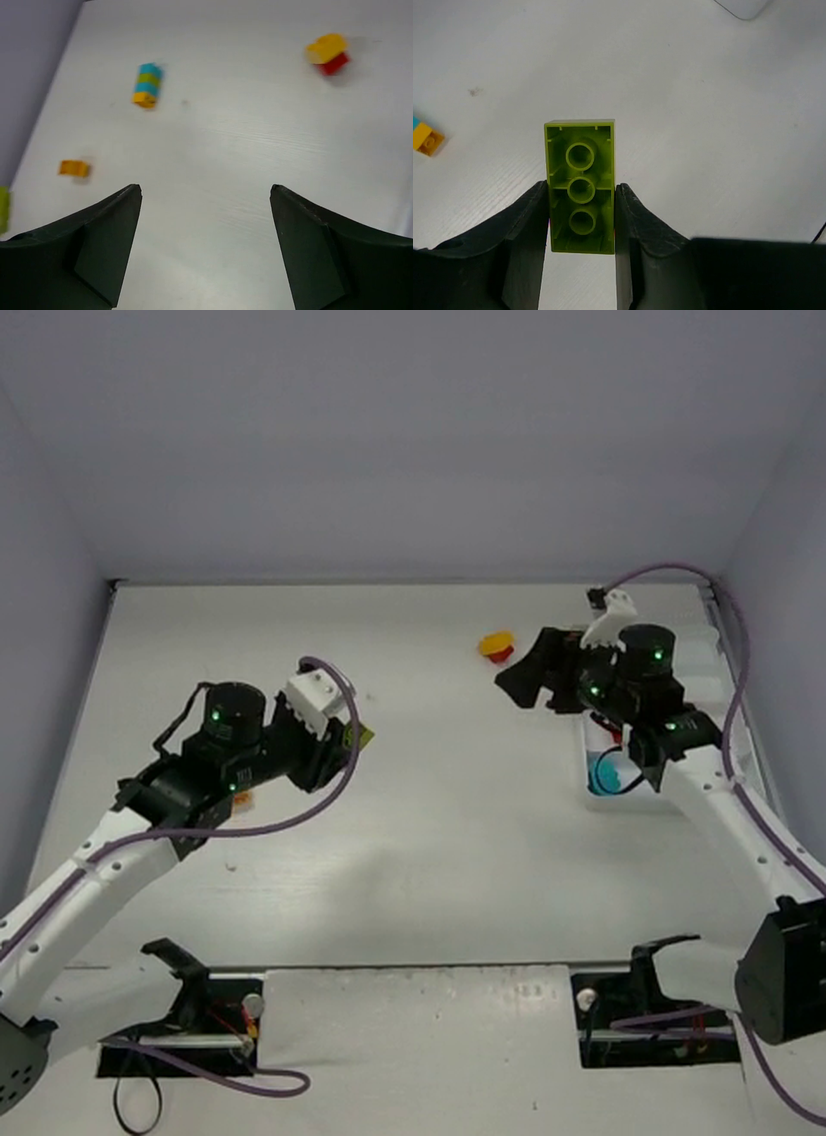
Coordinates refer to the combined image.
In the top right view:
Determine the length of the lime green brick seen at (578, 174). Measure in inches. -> It's about 2.4 inches long.
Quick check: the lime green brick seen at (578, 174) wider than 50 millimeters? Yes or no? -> No
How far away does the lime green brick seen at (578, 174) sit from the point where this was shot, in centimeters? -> Somewhere near 14.0 centimeters.
